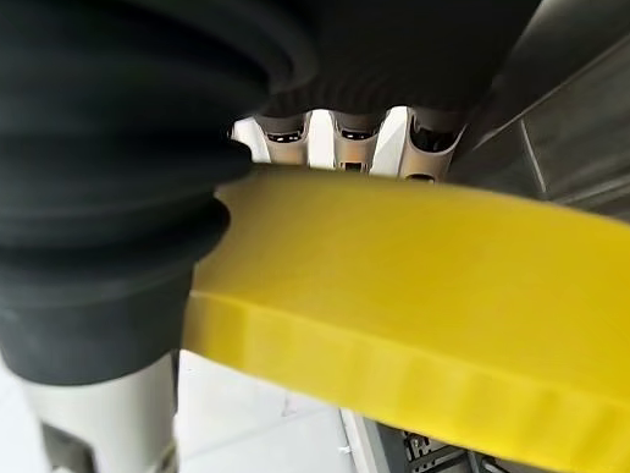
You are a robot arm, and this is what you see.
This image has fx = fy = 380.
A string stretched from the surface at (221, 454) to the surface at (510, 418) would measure 0.403m.
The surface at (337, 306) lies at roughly 0.084m from the camera.
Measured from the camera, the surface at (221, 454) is 0.399m away.
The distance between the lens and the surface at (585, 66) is 0.157m.
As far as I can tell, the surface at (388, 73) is 0.087m from the camera.
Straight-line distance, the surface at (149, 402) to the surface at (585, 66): 0.189m.
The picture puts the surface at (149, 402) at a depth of 0.067m.
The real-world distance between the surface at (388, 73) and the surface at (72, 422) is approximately 0.090m.
